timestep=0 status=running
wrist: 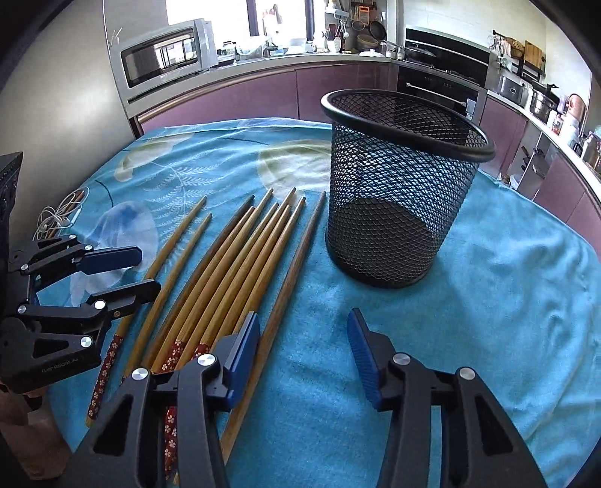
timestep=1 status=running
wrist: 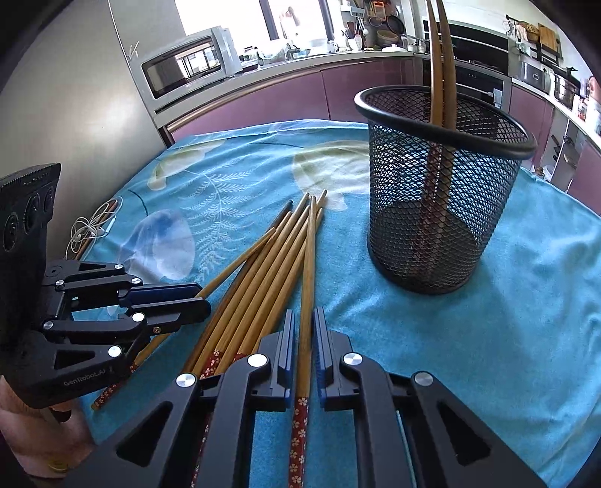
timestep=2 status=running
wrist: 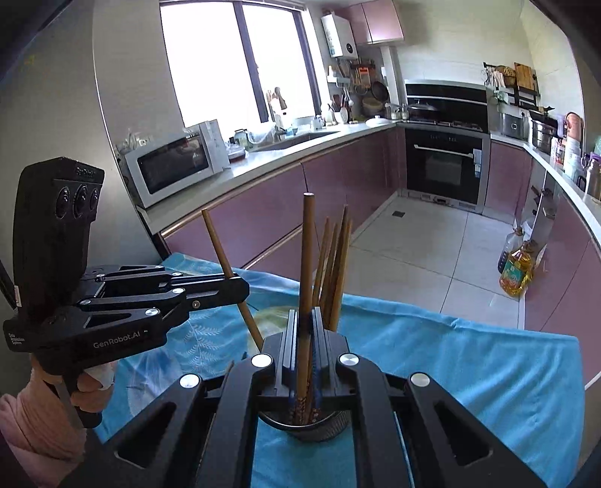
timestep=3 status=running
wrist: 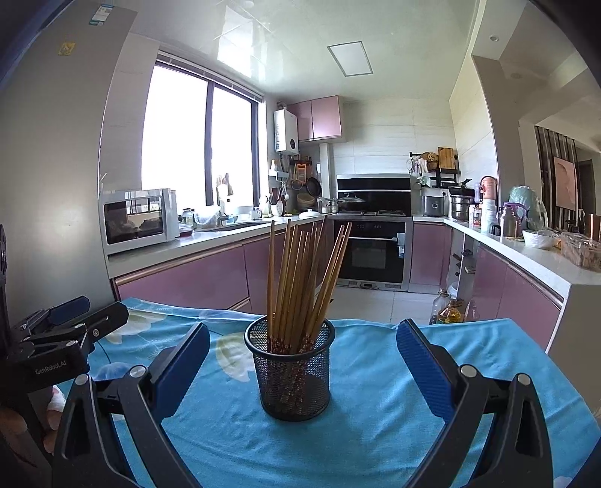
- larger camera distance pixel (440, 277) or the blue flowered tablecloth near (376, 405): pixel (440, 277)
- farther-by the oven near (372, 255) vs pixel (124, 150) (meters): 1.402
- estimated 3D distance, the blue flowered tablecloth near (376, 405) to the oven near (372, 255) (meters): 2.231
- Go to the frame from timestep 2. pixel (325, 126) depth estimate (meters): 1.953
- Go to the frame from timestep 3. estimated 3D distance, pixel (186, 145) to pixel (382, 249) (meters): 2.068
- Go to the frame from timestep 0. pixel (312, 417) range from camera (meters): 0.096
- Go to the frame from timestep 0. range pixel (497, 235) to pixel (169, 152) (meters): 0.435
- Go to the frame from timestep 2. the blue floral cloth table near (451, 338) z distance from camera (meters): 0.246
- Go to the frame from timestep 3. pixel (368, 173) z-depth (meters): 2.651
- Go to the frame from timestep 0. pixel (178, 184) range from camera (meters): 0.226
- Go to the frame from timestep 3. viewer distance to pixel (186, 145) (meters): 1.502
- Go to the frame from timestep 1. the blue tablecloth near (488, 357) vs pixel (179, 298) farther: pixel (179, 298)
